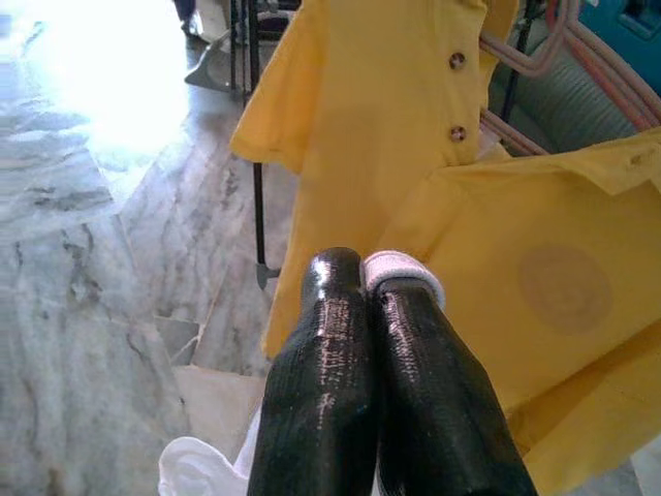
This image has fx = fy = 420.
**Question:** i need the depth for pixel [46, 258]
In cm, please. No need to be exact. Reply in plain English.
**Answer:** The camera sees pixel [46, 258] at a depth of 94 centimeters.

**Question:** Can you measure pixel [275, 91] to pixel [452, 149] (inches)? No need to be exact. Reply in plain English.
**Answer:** The direct distance between pixel [275, 91] and pixel [452, 149] works out to 8 inches.

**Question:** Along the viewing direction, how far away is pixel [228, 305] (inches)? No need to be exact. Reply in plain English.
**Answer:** The distance from the camera to pixel [228, 305] is 37 inches.

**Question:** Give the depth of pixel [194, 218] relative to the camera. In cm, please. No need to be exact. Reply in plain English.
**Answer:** Measured from the camera, pixel [194, 218] is 109 centimeters away.

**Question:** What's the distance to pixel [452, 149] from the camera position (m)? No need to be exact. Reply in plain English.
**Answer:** Pixel [452, 149] has a depth from the camera of 0.32 meters.

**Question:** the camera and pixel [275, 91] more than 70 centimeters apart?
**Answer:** No.

